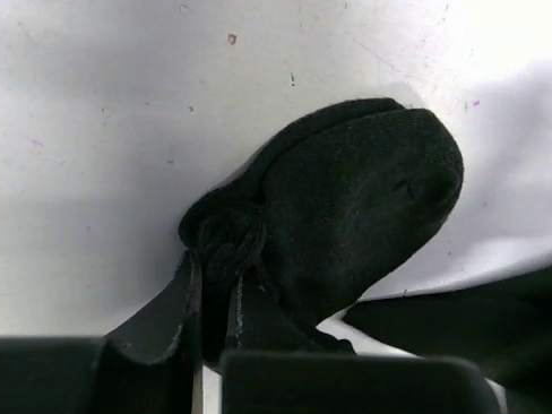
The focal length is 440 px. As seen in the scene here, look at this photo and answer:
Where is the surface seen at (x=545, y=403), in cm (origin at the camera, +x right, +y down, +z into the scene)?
(10.0, 7.3, 17.0)

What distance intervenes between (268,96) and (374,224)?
7.2 cm

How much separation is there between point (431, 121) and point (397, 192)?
1.17 inches

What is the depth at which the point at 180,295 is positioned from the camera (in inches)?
3.98

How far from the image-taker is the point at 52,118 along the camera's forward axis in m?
0.110

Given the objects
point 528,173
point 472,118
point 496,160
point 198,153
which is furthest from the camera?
point 528,173

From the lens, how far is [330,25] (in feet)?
0.466

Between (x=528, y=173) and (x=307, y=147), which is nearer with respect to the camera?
(x=307, y=147)

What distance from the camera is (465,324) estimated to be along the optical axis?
179mm

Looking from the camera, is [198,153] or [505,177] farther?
[505,177]

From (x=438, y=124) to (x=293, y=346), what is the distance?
0.499 ft

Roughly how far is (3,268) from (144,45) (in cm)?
7.5

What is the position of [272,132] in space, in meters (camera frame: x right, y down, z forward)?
(-0.002, -0.025, 0.149)

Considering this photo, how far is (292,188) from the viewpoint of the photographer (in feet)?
0.509

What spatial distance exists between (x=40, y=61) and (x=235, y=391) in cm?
10.2

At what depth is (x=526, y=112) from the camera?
0.734 ft

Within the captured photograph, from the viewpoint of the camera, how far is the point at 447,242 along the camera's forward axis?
0.798 feet

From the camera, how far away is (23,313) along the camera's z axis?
13.1cm

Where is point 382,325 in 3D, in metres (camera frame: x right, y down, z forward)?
(0.045, 0.050, 0.190)

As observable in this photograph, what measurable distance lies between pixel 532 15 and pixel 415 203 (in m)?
0.093

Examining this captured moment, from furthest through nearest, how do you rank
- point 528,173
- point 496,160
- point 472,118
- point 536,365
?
point 528,173
point 496,160
point 472,118
point 536,365

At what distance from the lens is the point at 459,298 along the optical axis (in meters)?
0.173

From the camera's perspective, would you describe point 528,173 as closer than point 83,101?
No
